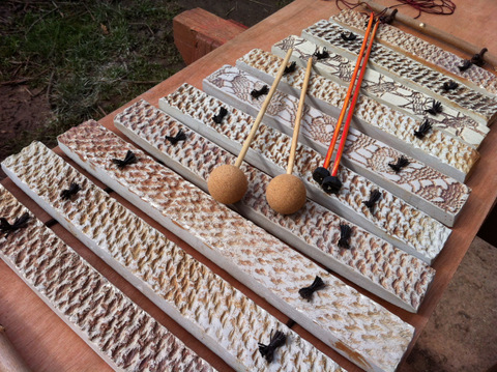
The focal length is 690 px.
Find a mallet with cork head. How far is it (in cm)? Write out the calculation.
Position in the image: (291, 183)
Edge pixels: (283, 212), (310, 57)
Apparent size = sqrt((310 - 283)^2 + (212 - 57)^2) = 157 px
Physical size ≈ 20.4 cm
Depth = focal length * physical size / apparent size = 690 * 20.4 / 157 = 89.7 cm
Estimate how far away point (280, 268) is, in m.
0.87
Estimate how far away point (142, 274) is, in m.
0.86
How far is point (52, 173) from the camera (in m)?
0.95
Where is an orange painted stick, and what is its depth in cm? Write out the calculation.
Position in the image: (352, 105)
Edge pixels: (331, 175), (377, 22)
Apparent size = sqrt((377 - 331)^2 + (175 - 22)^2) = 160 px
Physical size ≈ 23.0 cm
Depth = focal length * physical size / apparent size = 690 * 23.0 / 160 = 99.2 cm
